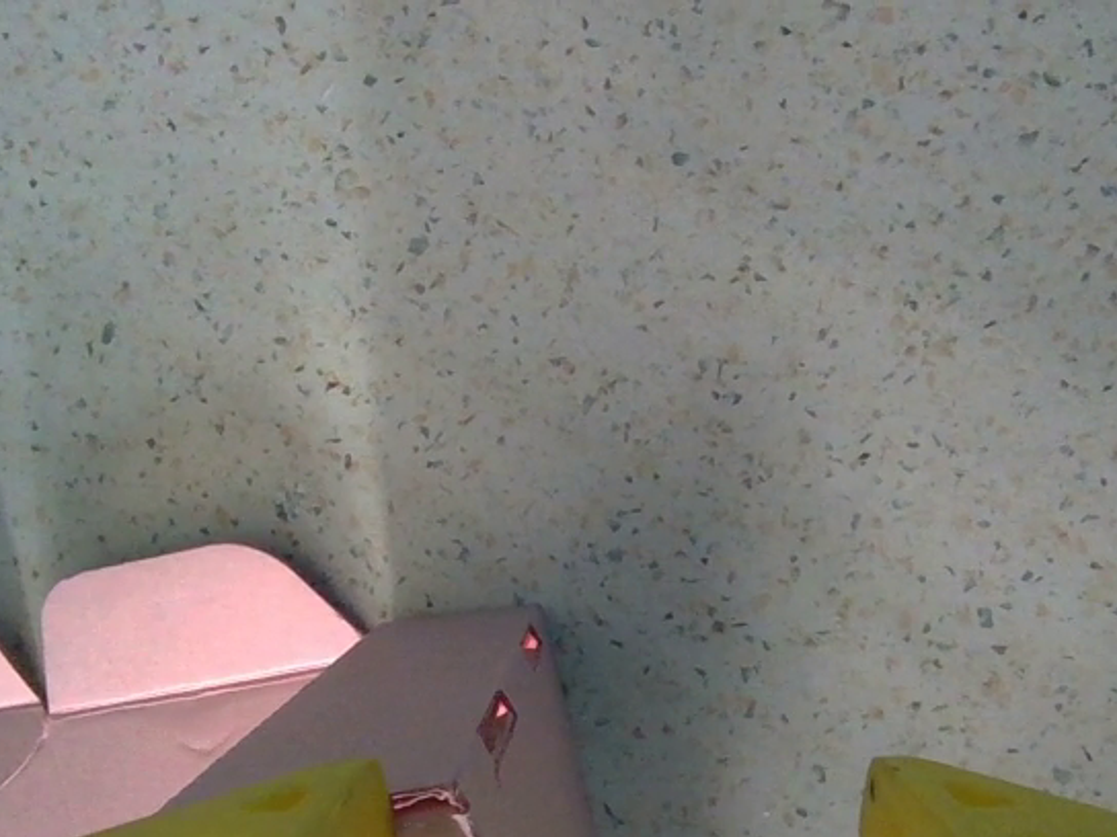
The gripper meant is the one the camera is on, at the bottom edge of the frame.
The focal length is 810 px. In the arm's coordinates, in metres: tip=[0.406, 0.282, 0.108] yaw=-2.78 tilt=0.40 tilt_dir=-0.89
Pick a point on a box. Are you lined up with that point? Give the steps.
Box: at (204, 675)
Spot straight below the gripper: (675, 613)
Gap right in the image ≈ -0.124 m
Gap up in the image ≈ -0.019 m
Image right, in the arm's axes = (cos(yaw), sin(yaw)) = (cos(-2.78), sin(-2.78)) = (-0.935, -0.354)
Image up, in the arm's axes = (-sin(yaw), cos(yaw)) = (0.354, -0.935)
Move = gap right × image right + gap up × image up = -0.124 × (-0.935, -0.354) + (-0.019) × (0.354, -0.935) = (0.109, 0.062) m
New position = tip + move = (0.406, 0.282) + (0.109, 0.062) = (0.515, 0.344) m
Length of the move = √(0.109² + 0.062²) = 0.125 m
Lined up (within 0.02 m)? 0.125 ≥ 0.02, so no
